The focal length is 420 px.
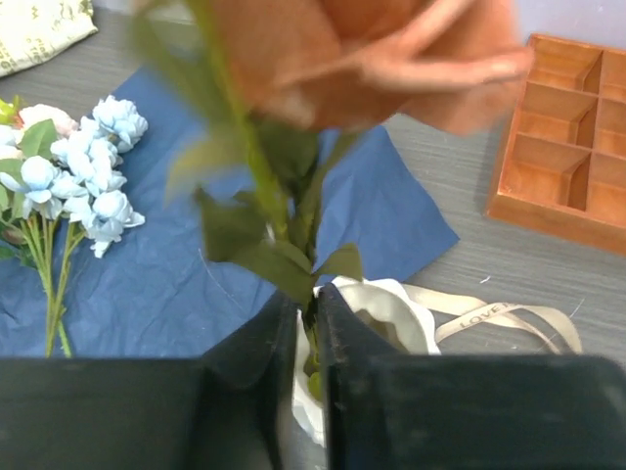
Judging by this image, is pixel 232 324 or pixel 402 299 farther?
pixel 232 324

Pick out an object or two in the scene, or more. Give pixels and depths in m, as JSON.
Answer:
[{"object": "beige ribbon", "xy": [500, 318], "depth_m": 0.415}]

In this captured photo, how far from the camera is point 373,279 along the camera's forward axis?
37.5 centimetres

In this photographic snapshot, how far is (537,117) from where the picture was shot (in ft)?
1.731

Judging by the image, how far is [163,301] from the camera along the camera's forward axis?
17.36 inches

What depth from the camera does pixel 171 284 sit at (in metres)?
0.449

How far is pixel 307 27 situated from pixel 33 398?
90mm

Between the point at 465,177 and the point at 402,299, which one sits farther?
the point at 465,177

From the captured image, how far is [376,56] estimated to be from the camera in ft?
0.317

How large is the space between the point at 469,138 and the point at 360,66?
1.551 ft

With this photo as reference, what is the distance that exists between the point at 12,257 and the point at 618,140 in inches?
27.75

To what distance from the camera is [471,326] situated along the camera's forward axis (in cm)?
41.6

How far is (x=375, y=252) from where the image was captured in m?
0.391

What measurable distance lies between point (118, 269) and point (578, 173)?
0.518 m

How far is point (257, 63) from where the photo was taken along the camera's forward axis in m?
0.100

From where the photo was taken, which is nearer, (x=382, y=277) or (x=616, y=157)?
(x=382, y=277)

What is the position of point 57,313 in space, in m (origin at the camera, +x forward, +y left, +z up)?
(0.418, 0.255, -0.078)

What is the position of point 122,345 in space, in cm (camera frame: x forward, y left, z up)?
(42.2, 19.1, -11.1)
